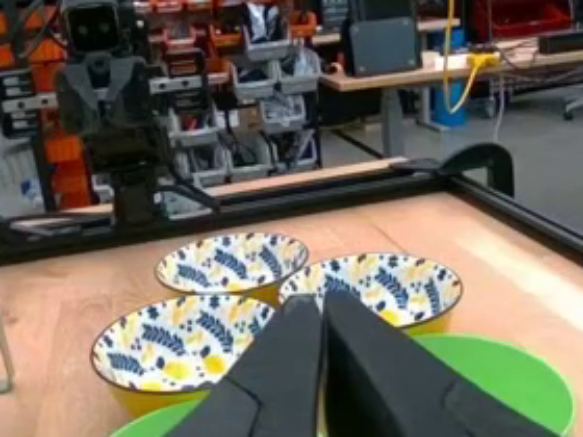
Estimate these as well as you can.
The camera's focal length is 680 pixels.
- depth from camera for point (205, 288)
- 0.570m
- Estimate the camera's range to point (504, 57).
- 2.694m
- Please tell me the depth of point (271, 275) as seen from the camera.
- 0.579m
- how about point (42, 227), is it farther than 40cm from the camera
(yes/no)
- yes
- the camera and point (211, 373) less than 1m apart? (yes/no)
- yes
